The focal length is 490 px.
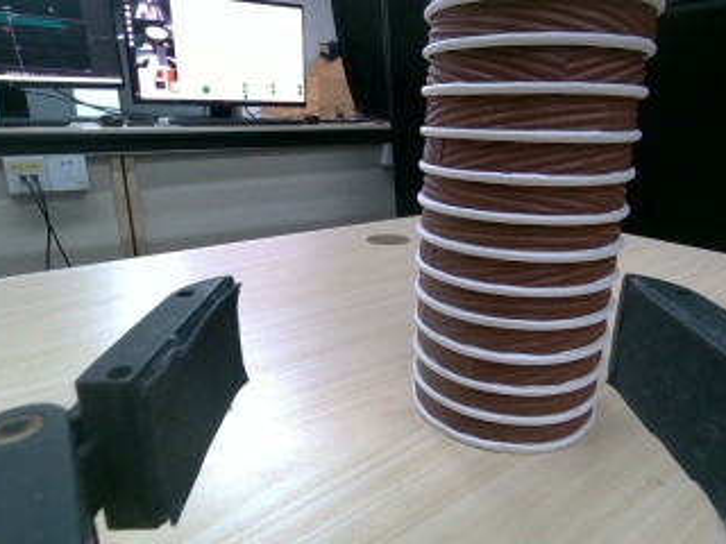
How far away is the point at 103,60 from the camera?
155.3cm

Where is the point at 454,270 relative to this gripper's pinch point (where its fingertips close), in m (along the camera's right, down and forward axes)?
(0.023, -0.008, 0.083)

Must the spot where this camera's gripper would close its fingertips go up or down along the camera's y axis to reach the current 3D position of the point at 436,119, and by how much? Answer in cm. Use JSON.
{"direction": "up", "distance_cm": 6.7}

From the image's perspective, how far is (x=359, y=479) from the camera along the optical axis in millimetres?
192

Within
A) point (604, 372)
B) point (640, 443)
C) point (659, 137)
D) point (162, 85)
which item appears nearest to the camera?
point (640, 443)

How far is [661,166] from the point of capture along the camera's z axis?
778 mm

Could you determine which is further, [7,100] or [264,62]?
[264,62]

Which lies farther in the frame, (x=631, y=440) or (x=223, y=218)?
(x=223, y=218)

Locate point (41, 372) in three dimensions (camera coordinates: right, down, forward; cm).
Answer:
(-17.6, 5.5, 27.4)

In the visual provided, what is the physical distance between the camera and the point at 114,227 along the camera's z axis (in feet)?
4.455

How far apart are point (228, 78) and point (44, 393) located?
168.8 cm

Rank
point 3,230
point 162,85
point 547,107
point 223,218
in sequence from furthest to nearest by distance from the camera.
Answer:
point 162,85 > point 223,218 > point 3,230 > point 547,107

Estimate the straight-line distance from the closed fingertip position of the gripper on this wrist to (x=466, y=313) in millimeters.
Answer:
86

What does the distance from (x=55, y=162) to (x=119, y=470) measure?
4.585 feet

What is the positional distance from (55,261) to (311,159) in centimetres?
78.4

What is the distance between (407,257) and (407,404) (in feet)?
0.842

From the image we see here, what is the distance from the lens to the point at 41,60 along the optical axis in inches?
58.05

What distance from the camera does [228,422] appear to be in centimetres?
22.8

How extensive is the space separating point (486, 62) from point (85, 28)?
1.738 m

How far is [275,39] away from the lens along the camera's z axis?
178.9 cm

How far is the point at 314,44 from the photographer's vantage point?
204.5 cm

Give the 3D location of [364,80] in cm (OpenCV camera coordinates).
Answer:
(0.5, -68.9, 176.8)

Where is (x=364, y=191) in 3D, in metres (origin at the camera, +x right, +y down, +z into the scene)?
(0.005, -0.287, 1.757)

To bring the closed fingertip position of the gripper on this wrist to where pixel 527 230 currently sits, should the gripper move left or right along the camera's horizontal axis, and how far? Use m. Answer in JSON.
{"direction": "right", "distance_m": 0.047}

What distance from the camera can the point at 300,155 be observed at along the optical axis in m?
1.582

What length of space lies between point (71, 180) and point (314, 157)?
0.691 metres

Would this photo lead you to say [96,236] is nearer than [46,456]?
No
